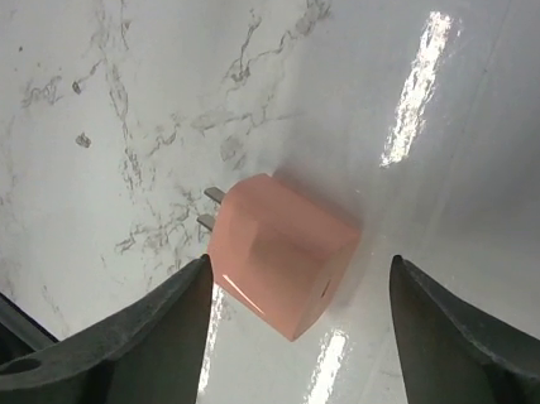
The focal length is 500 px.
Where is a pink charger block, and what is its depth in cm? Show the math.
Pixel: (278, 251)
Edges: (244, 301), (307, 199)
Span in the image = sqrt((307 - 244)**2 + (301 - 199)**2) = 120 px
Physical span ~ 4.1 cm
Depth = focal length * physical span / span in the image = 500 * 4.1 / 120 = 17.1 cm
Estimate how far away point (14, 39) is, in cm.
24.5
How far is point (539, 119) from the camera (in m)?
0.133
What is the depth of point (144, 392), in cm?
8.6
